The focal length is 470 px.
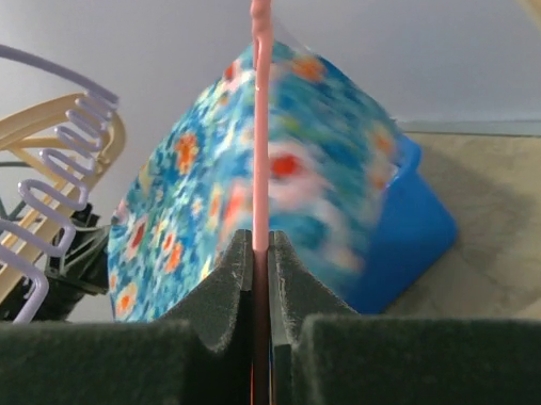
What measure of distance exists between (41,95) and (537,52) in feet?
2.406

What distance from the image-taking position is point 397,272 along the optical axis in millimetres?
527

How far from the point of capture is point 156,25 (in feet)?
2.651

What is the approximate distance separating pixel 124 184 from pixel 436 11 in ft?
1.923

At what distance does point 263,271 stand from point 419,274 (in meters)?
0.467

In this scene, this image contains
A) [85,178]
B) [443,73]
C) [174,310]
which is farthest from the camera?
[443,73]

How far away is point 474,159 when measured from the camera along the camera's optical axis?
1.982 ft

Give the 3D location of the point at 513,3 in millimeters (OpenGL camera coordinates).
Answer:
(231, 189, -434)

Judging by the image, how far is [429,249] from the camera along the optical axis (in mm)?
523

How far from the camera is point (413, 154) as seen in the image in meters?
0.472

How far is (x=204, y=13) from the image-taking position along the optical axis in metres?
0.826

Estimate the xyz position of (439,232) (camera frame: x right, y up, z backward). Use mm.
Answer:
(187, -34, -517)

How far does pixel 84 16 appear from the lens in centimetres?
77.6

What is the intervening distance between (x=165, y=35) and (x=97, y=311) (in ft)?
1.700

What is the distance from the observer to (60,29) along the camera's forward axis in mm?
769

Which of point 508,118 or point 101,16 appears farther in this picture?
point 101,16

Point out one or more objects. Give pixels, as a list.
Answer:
- skirt [222, 182]
- thin pink wire hanger [261, 86]

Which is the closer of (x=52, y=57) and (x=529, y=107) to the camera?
(x=529, y=107)
